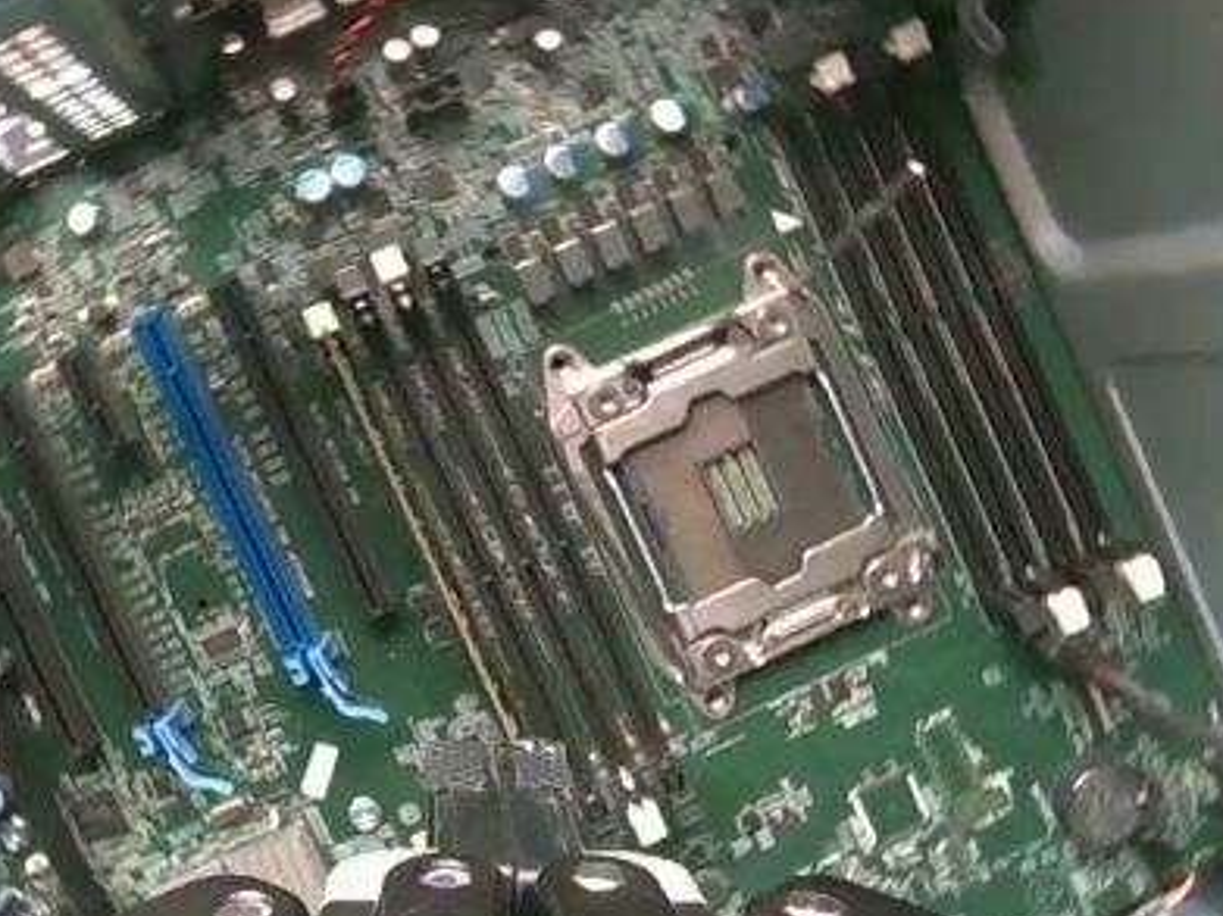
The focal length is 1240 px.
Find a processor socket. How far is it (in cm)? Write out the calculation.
Pixel: (724, 448)
Edges: (672, 334), (817, 639)
Apparent size = √((817 − 672)² + (639 − 334)²) = 338 px
True size ≈ 8.5 cm
Distance from the camera = focal length × true size / apparent size = 1240 × 8.5 / 338 = 31.2 cm
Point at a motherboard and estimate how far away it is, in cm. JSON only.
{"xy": [564, 357], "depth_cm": 31.2}
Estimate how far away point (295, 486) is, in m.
0.311
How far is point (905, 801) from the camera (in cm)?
31.7
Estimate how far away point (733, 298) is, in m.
0.311
